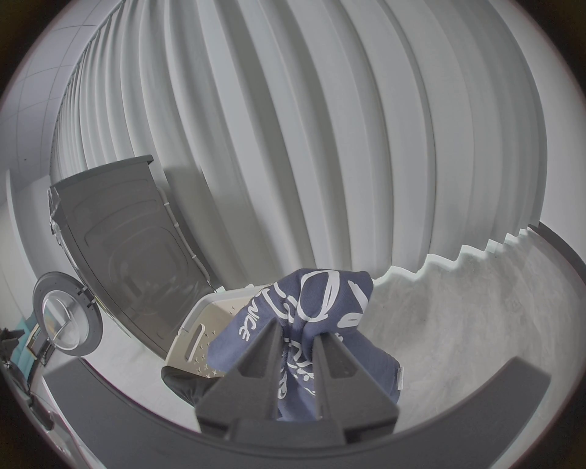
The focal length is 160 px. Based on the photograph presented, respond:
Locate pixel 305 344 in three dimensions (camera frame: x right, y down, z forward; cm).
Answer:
(0.6, 5.8, 7.3)

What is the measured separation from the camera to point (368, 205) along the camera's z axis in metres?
0.558

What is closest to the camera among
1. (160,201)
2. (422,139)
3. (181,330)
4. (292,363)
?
(292,363)

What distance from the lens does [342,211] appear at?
615 millimetres

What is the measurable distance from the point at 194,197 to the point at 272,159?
423mm

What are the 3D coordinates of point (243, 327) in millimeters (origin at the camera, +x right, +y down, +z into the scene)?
(-34, 64, 96)

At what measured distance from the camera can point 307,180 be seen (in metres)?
0.562

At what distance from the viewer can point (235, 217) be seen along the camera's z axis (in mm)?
674

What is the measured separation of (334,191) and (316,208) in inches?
3.66

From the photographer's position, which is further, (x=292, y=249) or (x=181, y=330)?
(x=292, y=249)

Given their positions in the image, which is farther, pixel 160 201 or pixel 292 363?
pixel 160 201

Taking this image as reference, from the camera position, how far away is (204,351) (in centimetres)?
33.9

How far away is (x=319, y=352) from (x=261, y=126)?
0.612 metres

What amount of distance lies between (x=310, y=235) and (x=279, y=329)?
2.071 feet

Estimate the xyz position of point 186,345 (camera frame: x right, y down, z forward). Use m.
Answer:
(-0.270, 0.281, 0.302)

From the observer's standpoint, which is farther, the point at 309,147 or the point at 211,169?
the point at 211,169

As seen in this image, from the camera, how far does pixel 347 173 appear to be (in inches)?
21.74

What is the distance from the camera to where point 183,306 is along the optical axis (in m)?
0.519

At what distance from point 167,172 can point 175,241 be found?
12.95 inches

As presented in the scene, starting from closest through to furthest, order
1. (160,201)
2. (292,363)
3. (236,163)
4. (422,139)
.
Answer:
(292,363) → (422,139) → (160,201) → (236,163)

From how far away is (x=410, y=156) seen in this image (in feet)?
1.504

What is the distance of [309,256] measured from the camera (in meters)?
0.746

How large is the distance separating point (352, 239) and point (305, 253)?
0.730 ft
